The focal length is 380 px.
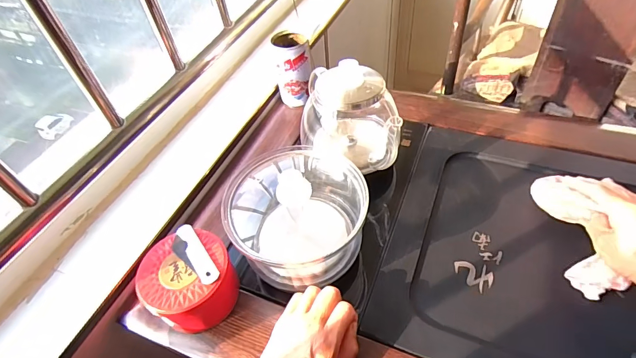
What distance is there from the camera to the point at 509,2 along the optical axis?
107.7cm

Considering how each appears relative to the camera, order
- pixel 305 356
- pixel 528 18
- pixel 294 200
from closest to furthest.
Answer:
pixel 305 356
pixel 294 200
pixel 528 18

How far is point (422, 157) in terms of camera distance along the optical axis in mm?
587

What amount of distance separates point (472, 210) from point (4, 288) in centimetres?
60.4

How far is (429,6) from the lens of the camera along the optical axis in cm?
148.9

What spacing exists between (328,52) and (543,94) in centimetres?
48.7

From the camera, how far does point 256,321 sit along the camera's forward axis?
0.440 m

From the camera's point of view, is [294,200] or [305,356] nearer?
[305,356]

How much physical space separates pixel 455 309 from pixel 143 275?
1.163 feet

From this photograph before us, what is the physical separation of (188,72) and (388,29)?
1.040 m

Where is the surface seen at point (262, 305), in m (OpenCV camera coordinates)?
(-0.069, 0.155, 0.463)

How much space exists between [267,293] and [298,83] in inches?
14.09

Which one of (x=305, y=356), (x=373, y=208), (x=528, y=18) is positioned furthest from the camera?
(x=528, y=18)

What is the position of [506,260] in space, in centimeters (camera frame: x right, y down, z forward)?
(23.6, 10.2, 47.2)

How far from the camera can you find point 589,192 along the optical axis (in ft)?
1.426

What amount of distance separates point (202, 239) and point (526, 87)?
76.0cm

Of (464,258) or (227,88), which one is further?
(227,88)

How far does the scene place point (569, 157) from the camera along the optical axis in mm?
555

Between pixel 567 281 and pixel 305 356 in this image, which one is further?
pixel 567 281

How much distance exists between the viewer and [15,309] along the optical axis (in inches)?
18.21

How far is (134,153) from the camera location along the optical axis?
0.583m

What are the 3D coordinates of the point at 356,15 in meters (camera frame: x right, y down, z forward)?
(0.104, -0.444, 1.019)

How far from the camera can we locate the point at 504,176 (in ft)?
1.815
